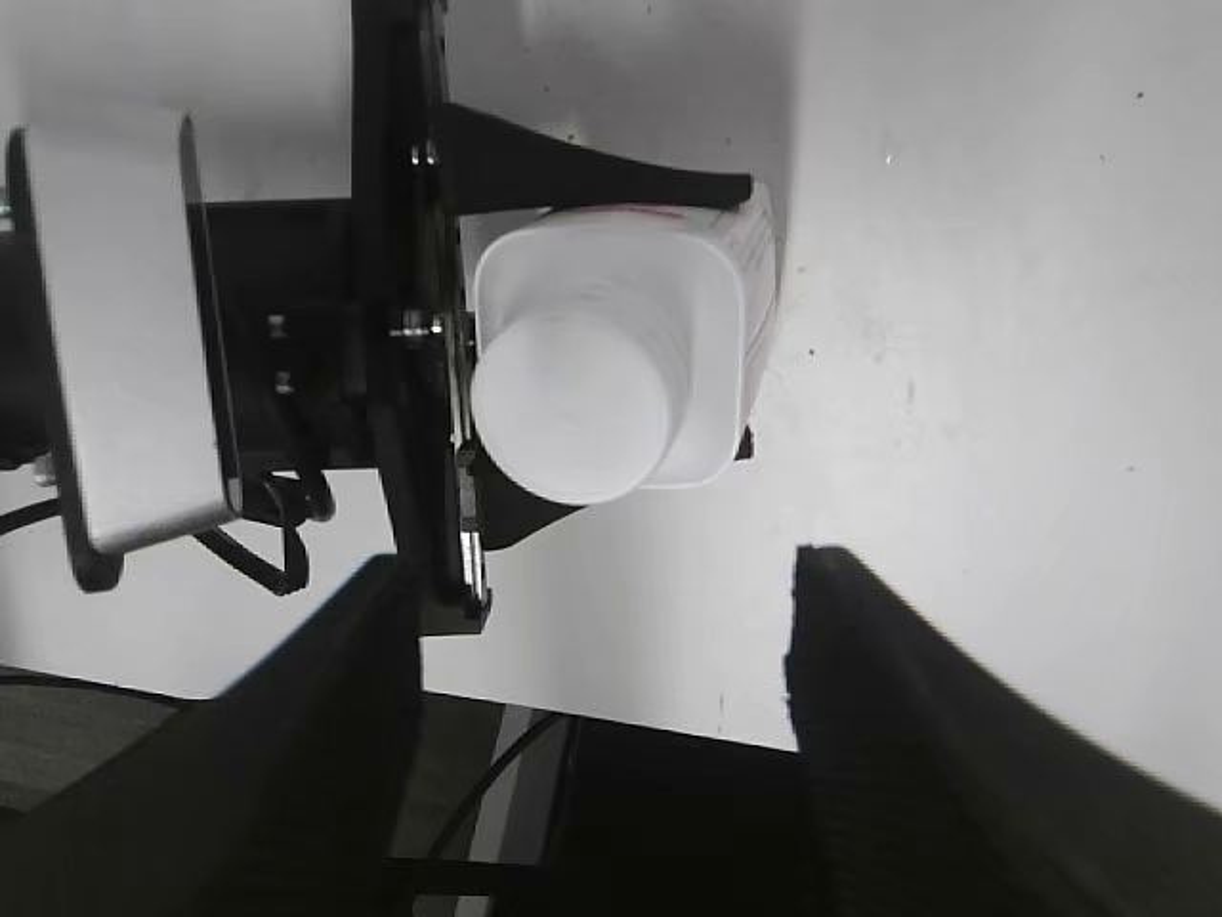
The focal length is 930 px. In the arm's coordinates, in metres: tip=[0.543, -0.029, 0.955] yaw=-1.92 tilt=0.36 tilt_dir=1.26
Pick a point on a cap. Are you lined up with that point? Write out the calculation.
Cap: pixel (569, 405)
Going straight down, the gripper lands at: (736, 398)
Gap right in the picture ≈ -0.025 m
Gap up in the picture ≈ 0.007 m
Picture right, in the arm's axes = (cos(yaw), sin(yaw)) = (cos(-1.92), sin(-1.92)) = (-0.342, -0.940)
Picture up, in the arm's axes = (-sin(yaw), cos(yaw)) = (0.940, -0.342)
Move = gap right × picture right + gap up × picture up = -0.025 × (-0.342, -0.940) + 0.007 × (0.940, -0.342) = (0.015, 0.021) m
New position = tip + move = (0.543, -0.029) + (0.015, 0.021) = (0.558, -0.008) m
Distance to move = √(0.015² + 0.021²) = 0.026 m
Lined up (within 0.02 m)? 0.026 ≥ 0.02, so no
